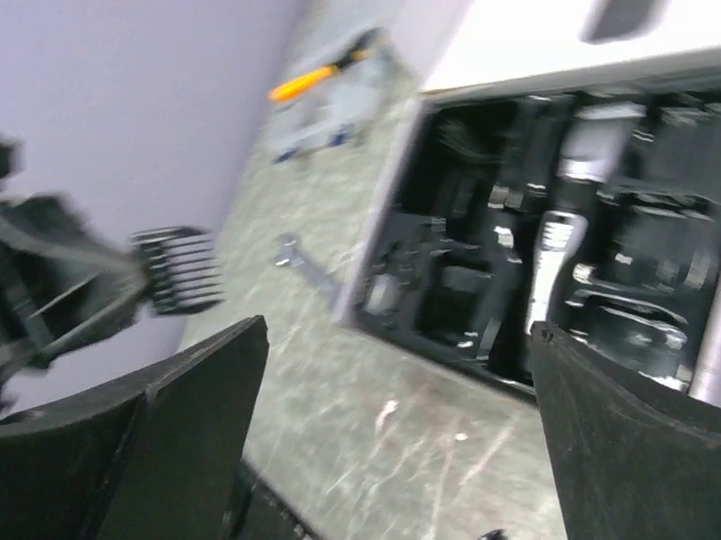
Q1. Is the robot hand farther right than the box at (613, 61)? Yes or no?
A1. No

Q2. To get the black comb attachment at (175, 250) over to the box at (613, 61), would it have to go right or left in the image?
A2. Right

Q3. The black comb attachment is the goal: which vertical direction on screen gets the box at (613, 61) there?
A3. Down

